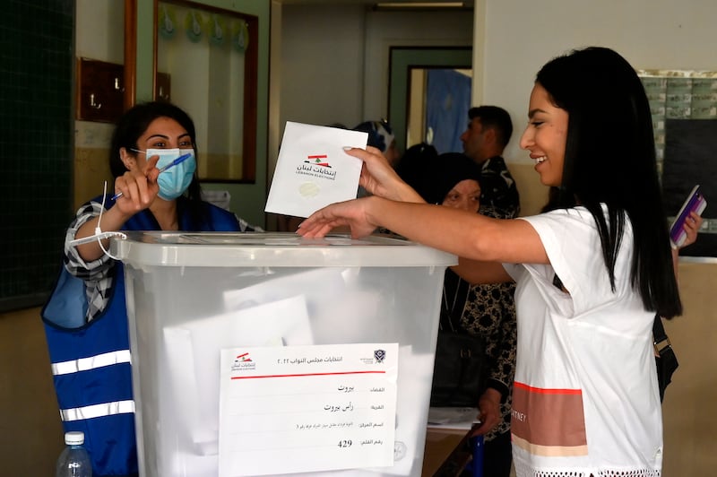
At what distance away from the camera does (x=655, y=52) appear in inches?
130

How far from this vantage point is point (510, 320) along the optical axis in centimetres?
244

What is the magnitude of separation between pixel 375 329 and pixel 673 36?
104 inches

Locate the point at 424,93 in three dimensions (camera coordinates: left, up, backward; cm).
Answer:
(-44, 96, -571)

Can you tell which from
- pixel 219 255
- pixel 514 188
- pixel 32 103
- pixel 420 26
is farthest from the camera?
pixel 420 26

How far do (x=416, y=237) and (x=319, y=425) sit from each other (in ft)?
0.92

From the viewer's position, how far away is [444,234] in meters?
1.15

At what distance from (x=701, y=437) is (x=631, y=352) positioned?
2.24 m

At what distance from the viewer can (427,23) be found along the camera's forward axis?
17.3 ft

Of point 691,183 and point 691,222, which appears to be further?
point 691,183

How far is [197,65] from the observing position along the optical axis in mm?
3604

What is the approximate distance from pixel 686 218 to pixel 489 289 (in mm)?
572

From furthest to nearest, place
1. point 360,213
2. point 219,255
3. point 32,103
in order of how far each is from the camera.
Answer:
point 32,103 > point 360,213 > point 219,255

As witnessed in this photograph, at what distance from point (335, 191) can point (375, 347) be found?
0.31m

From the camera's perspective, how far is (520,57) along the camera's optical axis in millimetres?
3383

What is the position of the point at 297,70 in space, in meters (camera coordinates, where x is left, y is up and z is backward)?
(0.39, 1.05, -5.39)

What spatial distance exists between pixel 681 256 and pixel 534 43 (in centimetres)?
100

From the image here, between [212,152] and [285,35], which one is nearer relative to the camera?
[212,152]

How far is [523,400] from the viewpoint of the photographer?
1396 mm

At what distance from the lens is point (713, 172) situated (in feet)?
10.7

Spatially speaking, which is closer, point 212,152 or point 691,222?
point 691,222

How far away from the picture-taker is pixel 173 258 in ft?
3.24

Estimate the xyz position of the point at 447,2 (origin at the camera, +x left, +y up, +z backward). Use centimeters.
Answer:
(-50, 132, -480)
